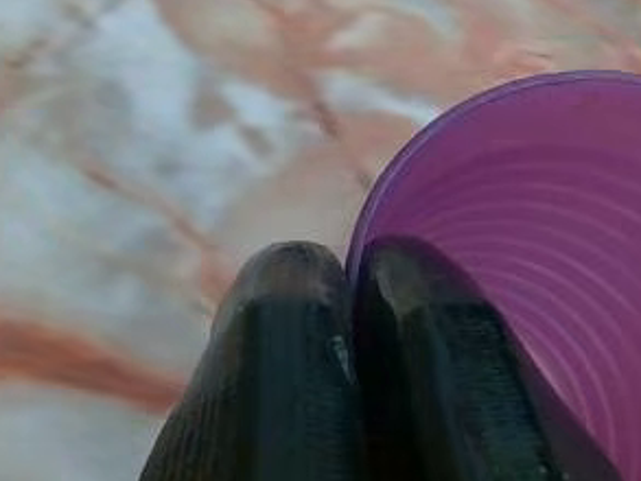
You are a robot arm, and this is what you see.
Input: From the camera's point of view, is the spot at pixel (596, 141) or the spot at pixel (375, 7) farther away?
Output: the spot at pixel (375, 7)
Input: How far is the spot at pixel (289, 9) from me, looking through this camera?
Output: 0.258 m
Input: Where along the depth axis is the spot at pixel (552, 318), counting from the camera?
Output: 0.142 m
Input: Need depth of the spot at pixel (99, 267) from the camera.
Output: 0.199 m
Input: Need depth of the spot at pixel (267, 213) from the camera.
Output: 0.215 m
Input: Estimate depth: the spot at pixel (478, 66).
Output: 0.256 m
